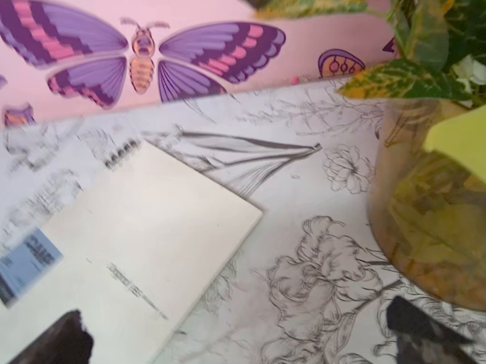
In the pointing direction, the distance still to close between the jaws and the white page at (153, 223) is 0.193m.
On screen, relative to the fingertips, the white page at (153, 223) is higher.
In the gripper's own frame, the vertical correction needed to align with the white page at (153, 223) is 0.119m down.
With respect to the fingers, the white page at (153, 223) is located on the left.
